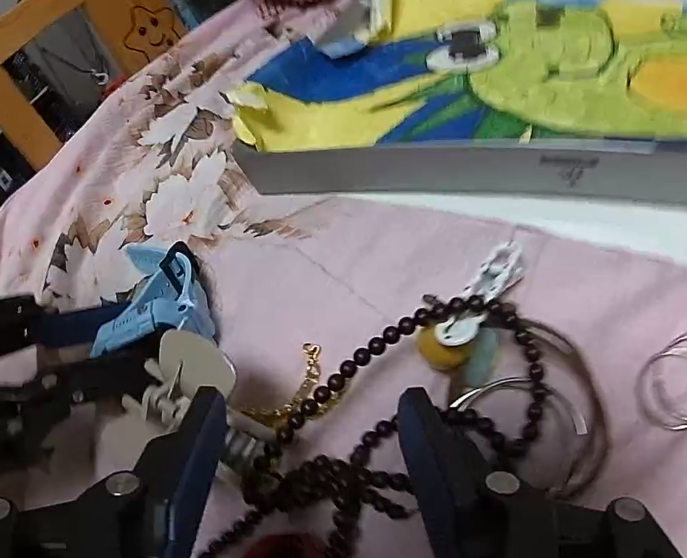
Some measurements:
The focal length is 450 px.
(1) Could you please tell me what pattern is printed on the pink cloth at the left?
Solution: White flowers with brown leaves
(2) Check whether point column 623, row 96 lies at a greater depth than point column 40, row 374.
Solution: yes
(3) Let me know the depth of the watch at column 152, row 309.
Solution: 6.9 inches
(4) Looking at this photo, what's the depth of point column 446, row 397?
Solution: 5.7 inches
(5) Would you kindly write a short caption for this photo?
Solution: A gripper reaches over a pink cloth scattered with beads, bangles and other accessories.
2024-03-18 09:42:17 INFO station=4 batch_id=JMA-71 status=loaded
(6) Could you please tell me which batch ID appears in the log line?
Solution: The batch ID in the log line is JMA-71.
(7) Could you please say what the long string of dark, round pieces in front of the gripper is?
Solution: It is a string of dark beads, like a necklace.
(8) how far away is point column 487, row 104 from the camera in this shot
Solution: 9.2 inches
